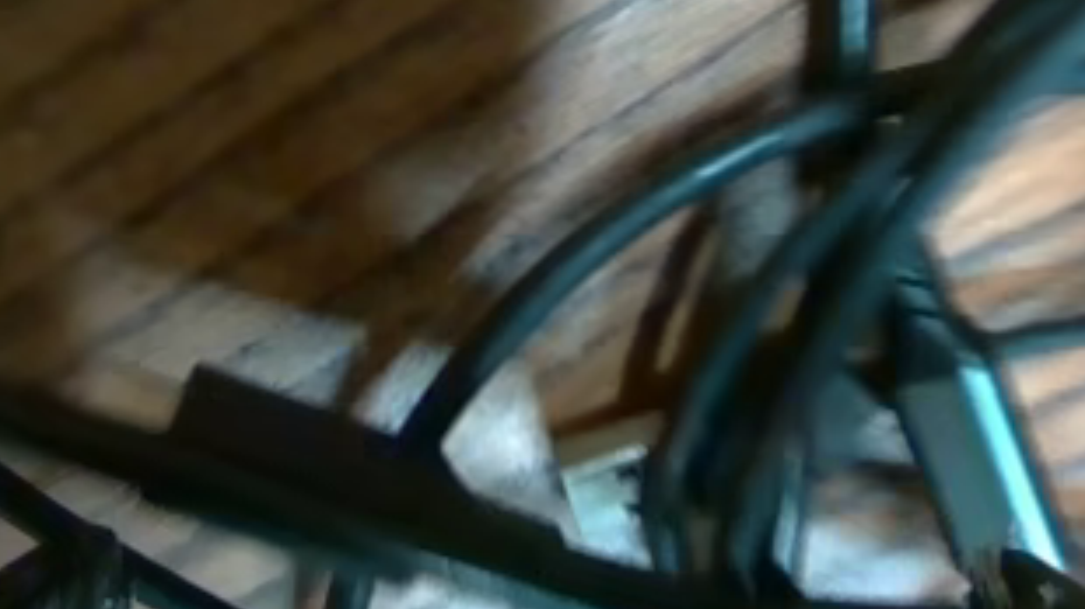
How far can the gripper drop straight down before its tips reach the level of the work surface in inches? 0.9
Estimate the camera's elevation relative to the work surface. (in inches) 3.9
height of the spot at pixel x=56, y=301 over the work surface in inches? 0.0
